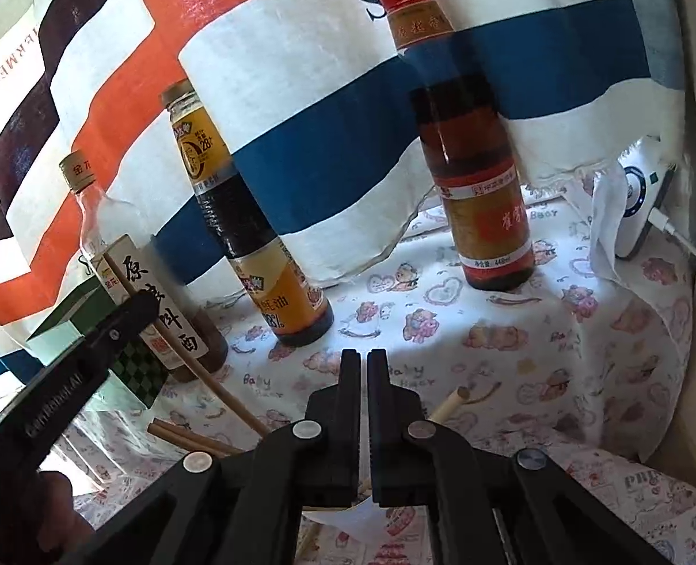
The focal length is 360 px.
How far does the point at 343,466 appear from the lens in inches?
2.82

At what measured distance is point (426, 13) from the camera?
174mm

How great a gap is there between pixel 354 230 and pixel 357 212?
0.012 meters

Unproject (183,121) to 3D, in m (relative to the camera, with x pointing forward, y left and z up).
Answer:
(0.223, 0.123, 0.118)

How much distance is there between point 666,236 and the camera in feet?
0.656

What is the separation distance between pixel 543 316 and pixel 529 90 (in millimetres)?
156

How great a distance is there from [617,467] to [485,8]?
1.220 feet

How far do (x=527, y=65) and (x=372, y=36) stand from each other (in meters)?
0.112

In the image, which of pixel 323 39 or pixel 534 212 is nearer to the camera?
pixel 323 39

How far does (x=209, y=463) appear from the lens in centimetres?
6.6

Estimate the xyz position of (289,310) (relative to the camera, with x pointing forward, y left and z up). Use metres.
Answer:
(0.295, 0.050, -0.024)

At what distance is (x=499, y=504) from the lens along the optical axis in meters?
0.063

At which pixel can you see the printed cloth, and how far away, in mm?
(565, 352), 243 mm

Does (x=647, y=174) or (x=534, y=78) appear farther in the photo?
(x=647, y=174)

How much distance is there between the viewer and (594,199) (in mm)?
209

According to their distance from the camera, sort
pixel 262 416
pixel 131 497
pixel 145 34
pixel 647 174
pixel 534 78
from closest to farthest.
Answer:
1. pixel 534 78
2. pixel 647 174
3. pixel 145 34
4. pixel 262 416
5. pixel 131 497

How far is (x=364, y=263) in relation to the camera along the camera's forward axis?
236 mm

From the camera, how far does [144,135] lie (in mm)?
254
